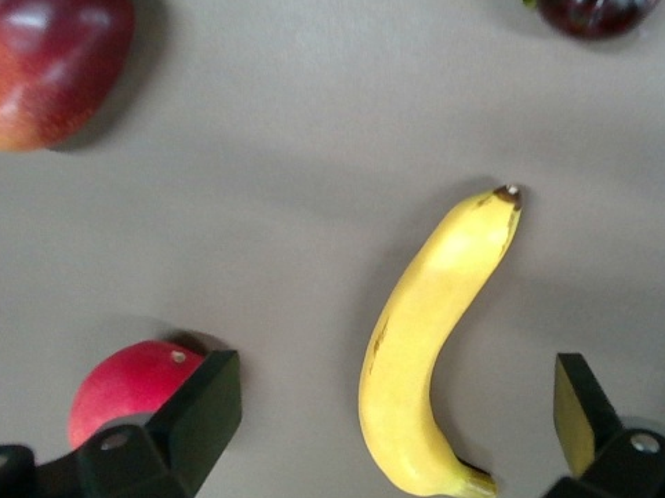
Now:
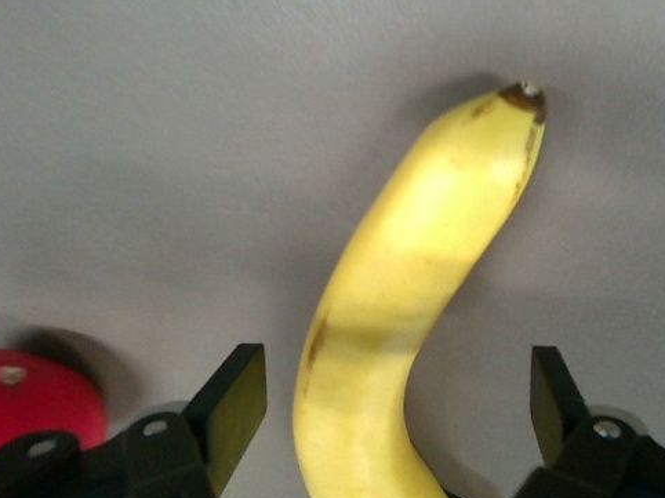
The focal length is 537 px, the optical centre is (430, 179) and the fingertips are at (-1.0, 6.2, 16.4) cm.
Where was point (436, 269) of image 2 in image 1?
[455, 295]
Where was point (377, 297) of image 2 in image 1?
[418, 311]
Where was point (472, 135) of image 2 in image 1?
[477, 216]
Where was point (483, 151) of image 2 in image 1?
[484, 225]
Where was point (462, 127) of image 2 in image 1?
[472, 211]
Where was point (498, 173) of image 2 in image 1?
[492, 238]
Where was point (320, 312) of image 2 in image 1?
[382, 321]
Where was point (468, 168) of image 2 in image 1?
[475, 235]
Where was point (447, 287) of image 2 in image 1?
[461, 306]
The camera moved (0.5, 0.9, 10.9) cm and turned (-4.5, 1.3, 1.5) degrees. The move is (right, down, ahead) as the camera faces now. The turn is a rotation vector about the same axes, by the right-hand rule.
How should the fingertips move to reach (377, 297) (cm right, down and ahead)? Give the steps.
In image 1: (418, 311)
Lens distortion: small
Corrected for the turn = (418, 311) rotated by (4.5, -1.3, -1.5) degrees = (409, 268)
Disparity in x = 409 - 377 = 32 px
Pixels from centre = 409 - 430 = -21 px
Depth = (focal length · move right - pixels from centre · move ahead) / disparity = (537 · 0.5 - (-21) · 10.9) / 32 = (268.5 - (-228.9)) / 32 = 497.4 / 32 = 15.5 cm
Right of the camera = (x - centre x) · depth / focal length = (377 - 430) · 15.5 / 537 = -1.5 cm
Down from the camera = (y - centre y) · depth / focal length = (297 - 179) · 15.5 / 537 = 3.4 cm
Offset = (right, down, depth) - fingertips = (-1.5, 3.4, 15.5) - (-1.0, 6.2, 16.4) = (-0.5, -2.8, -0.9) cm
If I closed now, would that point be between the fingertips? no
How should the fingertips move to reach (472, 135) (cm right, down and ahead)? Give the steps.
In image 1: (477, 216)
Lens distortion: small
Corrected for the turn = (477, 216) rotated by (4.5, -1.3, -1.5) degrees = (465, 173)
Disparity in y = 173 - 135 = 38 px
Pixels from centre = 173 - 179 = -6 px
Depth = (focal length · move down - pixels from centre · move ahead) / disparity = (537 · 0.9 - (-6) · 10.9) / 38 = (483.3 - (-65.4)) / 38 = 548.7 / 38 = 14.4 cm
Right of the camera = (x - centre x) · depth / focal length = (472 - 430) · 14.4 / 537 = 1.1 cm
Down from the camera = (y - centre y) · depth / focal length = (135 - 179) · 14.4 / 537 = -1.2 cm
Offset = (right, down, depth) - fingertips = (1.1, -1.2, 14.4) - (-1.0, 6.2, 16.4) = (2.1, -7.4, -2.0) cm
If I closed now, would that point be between the fingertips? no
